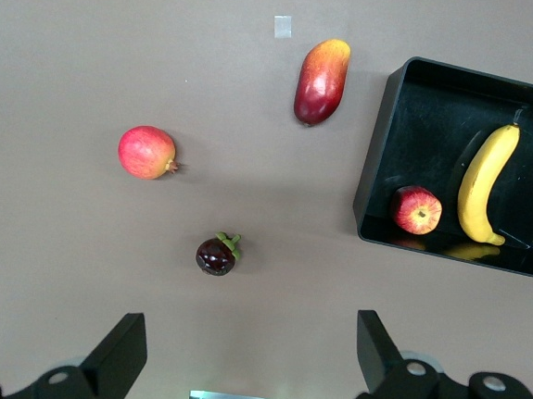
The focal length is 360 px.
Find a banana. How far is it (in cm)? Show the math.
Pixel: (497, 150)
Endpoints: (478, 241), (493, 131)
Apparent span = √((493 - 478)² + (241 - 131)²) = 111 px
True span ≈ 16.8 cm
Depth = focal length · true span / apparent span = 360 · 16.8 / 111 = 54.5 cm
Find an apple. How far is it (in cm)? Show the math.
Pixel: (414, 208)
Endpoints: (392, 198), (438, 221)
Apparent span = √((438 - 392)² + (221 - 198)²) = 51 px
True span ≈ 7.0 cm
Depth = focal length · true span / apparent span = 360 · 7.0 / 51 = 49.4 cm
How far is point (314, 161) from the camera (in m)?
0.558
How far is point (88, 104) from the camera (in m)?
0.545
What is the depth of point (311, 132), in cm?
54.8
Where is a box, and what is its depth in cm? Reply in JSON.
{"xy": [441, 108], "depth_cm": 53.7}
